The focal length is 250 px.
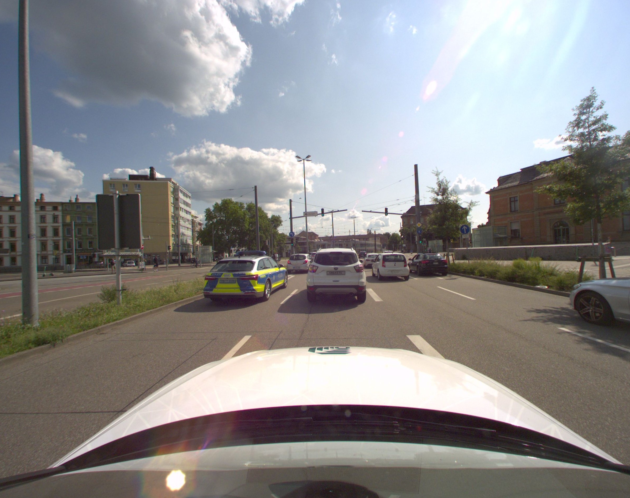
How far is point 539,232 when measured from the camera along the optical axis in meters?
36.2

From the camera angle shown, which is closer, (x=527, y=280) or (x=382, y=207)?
(x=527, y=280)

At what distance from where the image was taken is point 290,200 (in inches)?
1081

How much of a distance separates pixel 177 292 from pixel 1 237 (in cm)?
9165

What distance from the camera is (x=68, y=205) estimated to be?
68.7 metres

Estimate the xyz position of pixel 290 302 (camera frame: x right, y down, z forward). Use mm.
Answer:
(-743, 1616, 7793)

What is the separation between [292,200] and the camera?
27.5 m

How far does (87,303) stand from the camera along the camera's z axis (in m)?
9.55

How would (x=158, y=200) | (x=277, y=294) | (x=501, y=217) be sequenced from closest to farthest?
(x=277, y=294)
(x=501, y=217)
(x=158, y=200)

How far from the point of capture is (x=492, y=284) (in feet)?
34.9

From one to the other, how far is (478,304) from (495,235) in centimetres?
3450

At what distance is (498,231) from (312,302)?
37.6 m

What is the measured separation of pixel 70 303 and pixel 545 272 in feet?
60.4

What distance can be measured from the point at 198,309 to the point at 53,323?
2775mm

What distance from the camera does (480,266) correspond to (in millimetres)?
13796

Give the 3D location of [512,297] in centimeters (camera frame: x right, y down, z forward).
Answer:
(636, 152, 790)

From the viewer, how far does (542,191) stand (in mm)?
8679

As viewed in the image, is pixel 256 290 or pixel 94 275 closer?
pixel 256 290

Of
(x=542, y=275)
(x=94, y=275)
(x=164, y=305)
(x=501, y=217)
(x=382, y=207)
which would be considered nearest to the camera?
(x=164, y=305)

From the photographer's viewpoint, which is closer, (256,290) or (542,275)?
(256,290)

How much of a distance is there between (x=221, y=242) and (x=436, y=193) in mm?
67962

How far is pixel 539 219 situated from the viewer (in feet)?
119

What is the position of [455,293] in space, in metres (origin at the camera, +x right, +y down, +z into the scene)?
(4.91, 1.55, 8.68)
